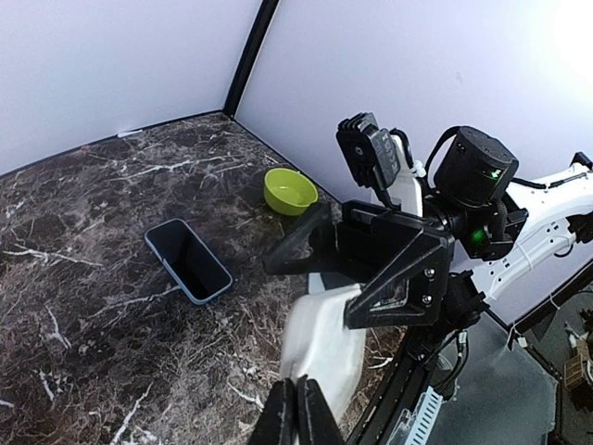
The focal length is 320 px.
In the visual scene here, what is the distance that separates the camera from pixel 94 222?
0.452 m

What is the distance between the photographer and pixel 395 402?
44.0 centimetres

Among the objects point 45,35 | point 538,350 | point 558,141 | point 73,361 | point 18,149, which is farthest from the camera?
point 538,350

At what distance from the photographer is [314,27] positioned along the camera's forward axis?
0.682 metres

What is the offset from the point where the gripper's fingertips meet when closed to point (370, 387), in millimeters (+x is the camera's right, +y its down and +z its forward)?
(123, 200, 346)

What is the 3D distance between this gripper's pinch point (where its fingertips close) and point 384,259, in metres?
0.171

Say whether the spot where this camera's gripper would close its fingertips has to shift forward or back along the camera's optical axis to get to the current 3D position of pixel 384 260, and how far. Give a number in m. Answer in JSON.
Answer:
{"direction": "forward", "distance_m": 0.152}

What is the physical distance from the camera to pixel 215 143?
2.394ft

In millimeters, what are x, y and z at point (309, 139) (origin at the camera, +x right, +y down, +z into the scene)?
(55, -222, 818)

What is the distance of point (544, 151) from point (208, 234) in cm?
68.6

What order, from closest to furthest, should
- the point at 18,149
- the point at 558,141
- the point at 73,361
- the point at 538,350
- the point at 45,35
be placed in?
the point at 73,361 < the point at 45,35 < the point at 18,149 < the point at 558,141 < the point at 538,350

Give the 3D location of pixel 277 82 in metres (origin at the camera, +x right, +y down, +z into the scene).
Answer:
(-0.031, -0.381, 0.805)

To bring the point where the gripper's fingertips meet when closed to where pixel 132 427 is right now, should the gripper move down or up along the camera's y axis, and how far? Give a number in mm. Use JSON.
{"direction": "down", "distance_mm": 181}

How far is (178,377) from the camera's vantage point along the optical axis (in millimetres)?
351

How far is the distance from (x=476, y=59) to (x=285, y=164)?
1.676 ft

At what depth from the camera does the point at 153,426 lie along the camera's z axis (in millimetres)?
295

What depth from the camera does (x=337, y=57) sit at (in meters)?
0.686

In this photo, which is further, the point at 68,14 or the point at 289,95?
the point at 289,95

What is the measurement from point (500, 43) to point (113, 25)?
0.752 metres

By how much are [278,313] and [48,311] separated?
0.339 m

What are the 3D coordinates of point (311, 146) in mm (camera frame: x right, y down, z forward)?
(60, -203, 823)

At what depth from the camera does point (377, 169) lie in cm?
21.5

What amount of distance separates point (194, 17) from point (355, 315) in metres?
0.696

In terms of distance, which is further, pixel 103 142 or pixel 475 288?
pixel 103 142

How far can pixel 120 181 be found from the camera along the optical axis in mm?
532

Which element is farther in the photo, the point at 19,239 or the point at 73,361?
the point at 19,239

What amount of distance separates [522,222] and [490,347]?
481mm
